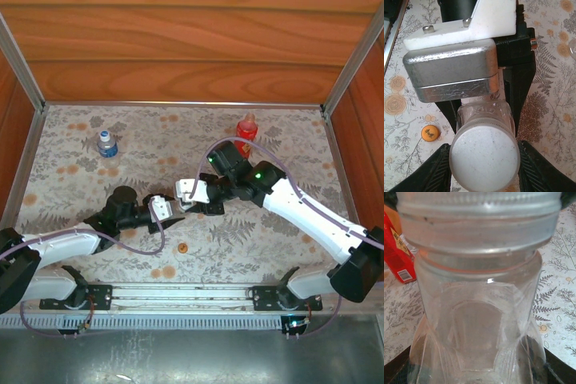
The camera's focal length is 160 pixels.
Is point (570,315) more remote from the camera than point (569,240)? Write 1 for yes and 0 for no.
0
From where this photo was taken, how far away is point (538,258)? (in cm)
Approx. 34.2 cm.
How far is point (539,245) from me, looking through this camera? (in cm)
Approx. 37.9 cm.
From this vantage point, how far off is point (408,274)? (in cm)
Approx. 37.7 cm.
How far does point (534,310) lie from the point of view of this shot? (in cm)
Approx. 25.2 cm.
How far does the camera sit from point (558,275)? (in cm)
Approx. 28.7 cm.
